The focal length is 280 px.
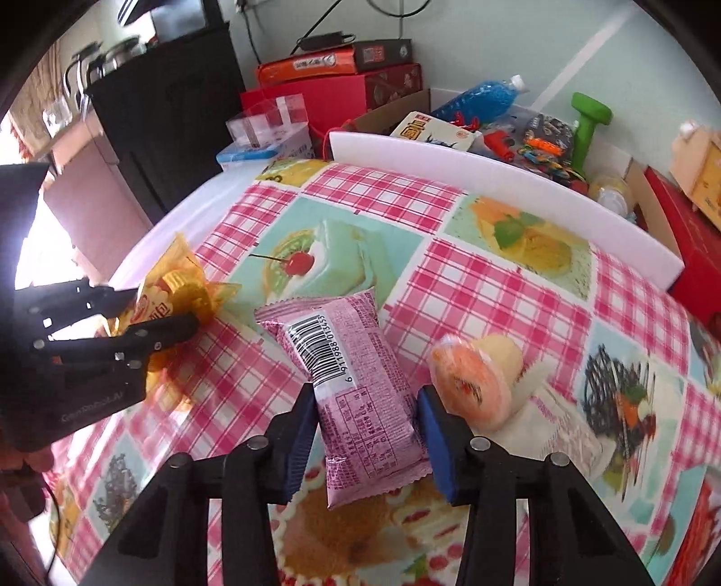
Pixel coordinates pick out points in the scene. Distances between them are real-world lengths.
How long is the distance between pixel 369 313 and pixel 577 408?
0.134 metres

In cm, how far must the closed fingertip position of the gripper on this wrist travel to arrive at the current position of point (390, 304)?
6.0

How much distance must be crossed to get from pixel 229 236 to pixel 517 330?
23.3cm

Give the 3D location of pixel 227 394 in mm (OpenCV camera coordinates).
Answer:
(-85, 47, 152)

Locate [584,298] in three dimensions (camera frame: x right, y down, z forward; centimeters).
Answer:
(14.9, -1.3, 14.6)

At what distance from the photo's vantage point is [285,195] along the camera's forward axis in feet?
0.738

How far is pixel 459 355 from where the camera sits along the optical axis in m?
0.115

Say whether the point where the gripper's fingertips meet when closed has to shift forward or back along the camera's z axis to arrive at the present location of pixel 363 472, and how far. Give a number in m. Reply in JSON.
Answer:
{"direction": "back", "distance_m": 0.032}

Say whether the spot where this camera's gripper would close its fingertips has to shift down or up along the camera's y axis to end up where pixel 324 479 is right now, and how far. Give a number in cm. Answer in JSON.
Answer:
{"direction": "down", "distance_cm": 4.6}

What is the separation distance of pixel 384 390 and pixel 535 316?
0.109m

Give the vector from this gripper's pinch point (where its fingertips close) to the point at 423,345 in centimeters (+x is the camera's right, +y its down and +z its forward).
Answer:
(3.2, -2.1, 2.4)

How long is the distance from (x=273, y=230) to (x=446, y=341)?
16.3 centimetres

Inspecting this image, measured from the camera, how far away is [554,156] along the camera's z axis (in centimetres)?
28.3

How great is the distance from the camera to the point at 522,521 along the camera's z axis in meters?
0.097

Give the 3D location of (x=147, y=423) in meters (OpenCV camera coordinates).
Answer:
(-0.160, 0.077, 0.146)

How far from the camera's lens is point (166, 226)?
0.870 ft

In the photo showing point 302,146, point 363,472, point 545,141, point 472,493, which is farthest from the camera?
point 302,146

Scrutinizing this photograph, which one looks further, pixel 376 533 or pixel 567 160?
pixel 567 160

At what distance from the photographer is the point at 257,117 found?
0.987 ft

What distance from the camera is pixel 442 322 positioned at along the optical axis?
0.516ft

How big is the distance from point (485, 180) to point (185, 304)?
25.8 centimetres

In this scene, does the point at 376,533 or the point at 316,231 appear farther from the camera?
the point at 316,231

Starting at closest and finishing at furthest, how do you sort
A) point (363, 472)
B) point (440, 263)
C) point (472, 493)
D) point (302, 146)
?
point (472, 493) → point (363, 472) → point (440, 263) → point (302, 146)

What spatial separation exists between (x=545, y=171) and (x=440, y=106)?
0.272m

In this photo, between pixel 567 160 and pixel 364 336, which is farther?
pixel 567 160

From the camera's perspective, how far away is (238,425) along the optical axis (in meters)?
0.141

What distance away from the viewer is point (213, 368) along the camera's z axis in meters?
0.163
